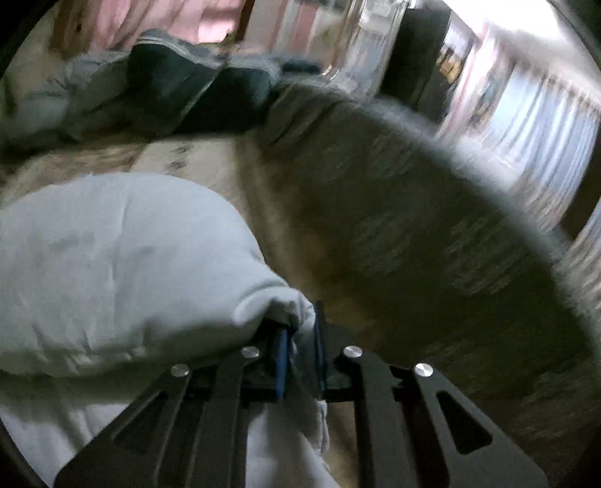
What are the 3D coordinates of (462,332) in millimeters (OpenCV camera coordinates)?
(135, 71, 149)

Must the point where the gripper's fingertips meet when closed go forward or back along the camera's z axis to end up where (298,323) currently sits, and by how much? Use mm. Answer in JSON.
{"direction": "back", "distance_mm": 34}

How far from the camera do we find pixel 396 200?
9.15 inches

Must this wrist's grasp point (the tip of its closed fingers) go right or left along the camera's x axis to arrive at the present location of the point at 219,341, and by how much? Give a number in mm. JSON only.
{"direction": "left", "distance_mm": 32}

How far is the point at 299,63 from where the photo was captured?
74.4 centimetres

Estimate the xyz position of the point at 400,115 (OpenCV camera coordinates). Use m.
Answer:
(0.134, -0.179, 0.256)

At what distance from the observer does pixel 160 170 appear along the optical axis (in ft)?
1.25

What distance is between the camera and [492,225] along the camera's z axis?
144mm

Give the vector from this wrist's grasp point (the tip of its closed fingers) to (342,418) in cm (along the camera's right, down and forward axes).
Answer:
(3.2, 10.3, 1.9)

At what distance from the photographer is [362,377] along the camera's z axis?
0.197 feet

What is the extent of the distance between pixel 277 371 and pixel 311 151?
14.95 inches

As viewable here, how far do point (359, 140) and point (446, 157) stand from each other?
13.7 centimetres

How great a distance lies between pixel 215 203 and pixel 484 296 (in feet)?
0.68

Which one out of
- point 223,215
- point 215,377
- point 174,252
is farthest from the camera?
point 223,215

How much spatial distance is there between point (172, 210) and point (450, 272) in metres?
0.21

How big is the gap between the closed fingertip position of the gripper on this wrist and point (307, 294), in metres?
0.11

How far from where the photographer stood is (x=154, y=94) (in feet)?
1.39

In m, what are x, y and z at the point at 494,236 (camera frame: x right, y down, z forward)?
(0.159, -0.009, 0.141)

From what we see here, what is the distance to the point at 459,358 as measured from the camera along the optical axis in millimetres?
145

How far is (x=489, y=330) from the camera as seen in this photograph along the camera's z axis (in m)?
0.13

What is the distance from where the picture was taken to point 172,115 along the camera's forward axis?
1.579ft

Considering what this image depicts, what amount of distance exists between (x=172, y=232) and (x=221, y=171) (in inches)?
14.17

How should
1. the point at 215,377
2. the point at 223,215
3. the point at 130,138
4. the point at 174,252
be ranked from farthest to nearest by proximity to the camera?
the point at 130,138, the point at 223,215, the point at 174,252, the point at 215,377

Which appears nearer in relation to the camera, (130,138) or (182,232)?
(182,232)

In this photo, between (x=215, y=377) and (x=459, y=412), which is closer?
(x=459, y=412)

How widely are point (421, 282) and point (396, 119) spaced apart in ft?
0.68

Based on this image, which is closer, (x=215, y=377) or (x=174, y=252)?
(x=215, y=377)
